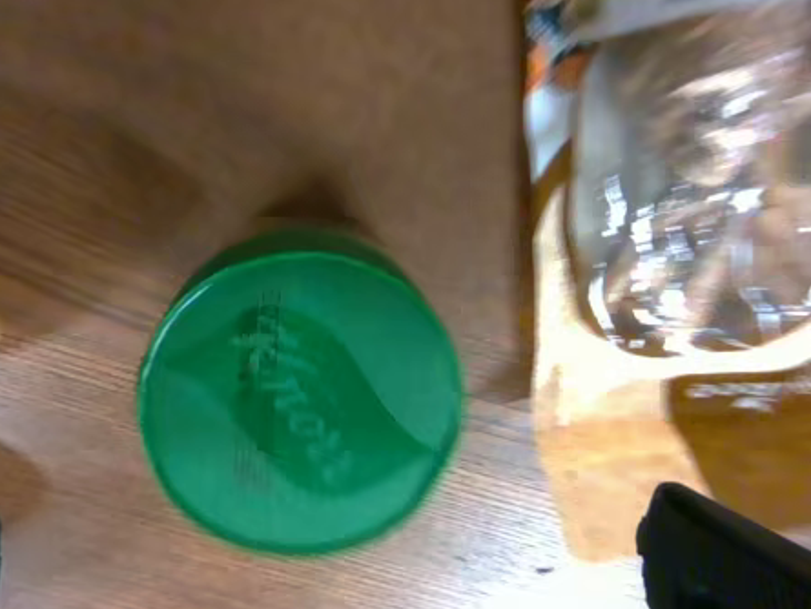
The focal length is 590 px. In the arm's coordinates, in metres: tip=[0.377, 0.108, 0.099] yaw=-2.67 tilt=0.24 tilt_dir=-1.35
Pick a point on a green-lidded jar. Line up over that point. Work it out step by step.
Green-lidded jar: pixel (301, 383)
Spot straight below the gripper: (333, 452)
Offset right in the picture: about -0.006 m
Offset up in the picture: about 0.014 m
Picture right, in the arm's axes = (cos(yaw), sin(yaw)) = (cos(-2.67), sin(-2.67)) = (-0.891, -0.454)
Picture up, in the arm's axes = (-sin(yaw), cos(yaw)) = (0.454, -0.891)
Move = offset right * picture right + offset up * picture up = -0.006 * (-0.891, -0.454) + 0.014 * (0.454, -0.891) = (0.012, -0.010) m
Goal = tip + move = (0.377, 0.108) + (0.012, -0.010) = (0.389, 0.098) m
Length of the move = sqrt(0.012^2 + (-0.010)^2) = 0.016 m
Lined up before the move (within 0.02 m)? 0.016 < 0.02, so yes
